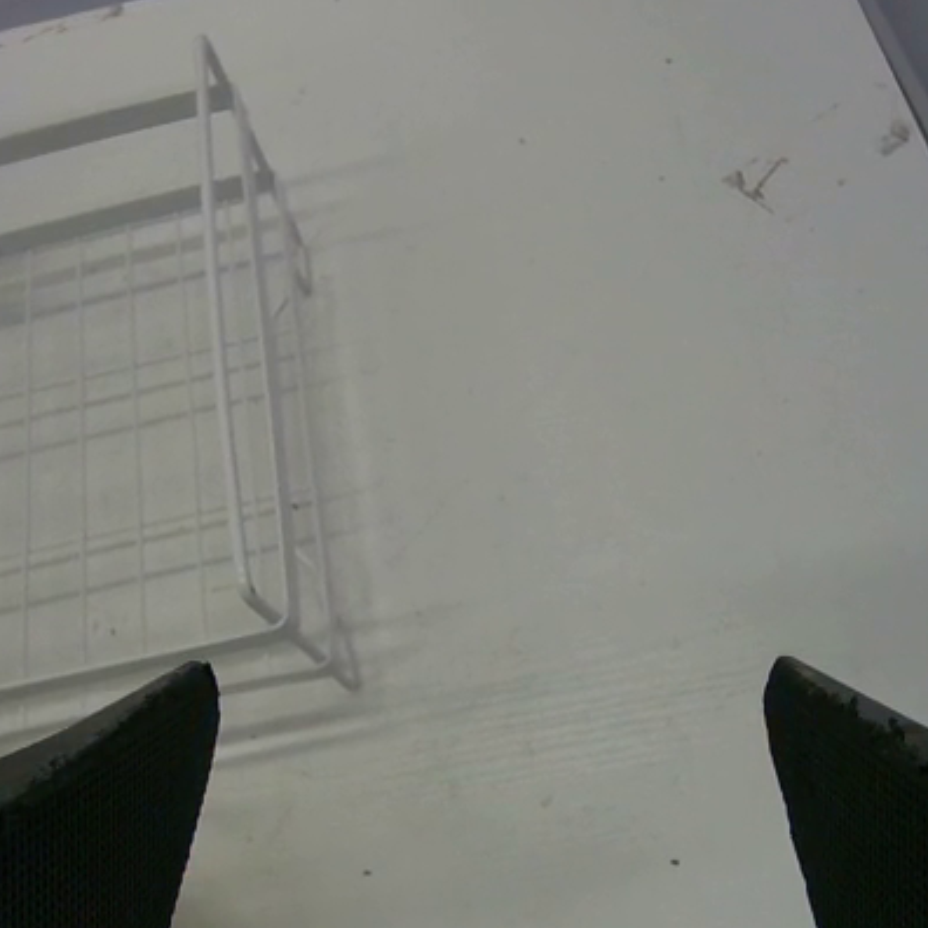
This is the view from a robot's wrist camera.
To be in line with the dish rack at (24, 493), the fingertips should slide 241 millimetres to the left.
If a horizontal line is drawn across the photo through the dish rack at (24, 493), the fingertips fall below it.
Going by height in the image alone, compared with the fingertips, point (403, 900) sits lower.
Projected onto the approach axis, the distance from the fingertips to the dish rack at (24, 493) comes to 241 millimetres.
